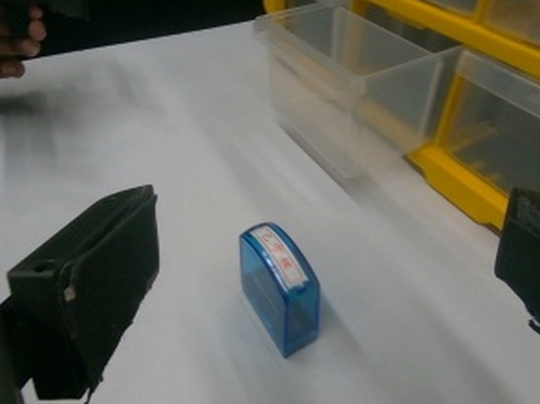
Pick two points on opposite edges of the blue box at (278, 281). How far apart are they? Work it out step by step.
Actual size: about 7.0 cm
Endpoints: (247, 230), (314, 339)
Size in pixels = sqrt((314 - 247)^2 + (339 - 230)^2) = 128 px
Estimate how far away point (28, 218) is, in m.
0.284
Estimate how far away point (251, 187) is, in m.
0.310
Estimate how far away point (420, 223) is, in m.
0.283
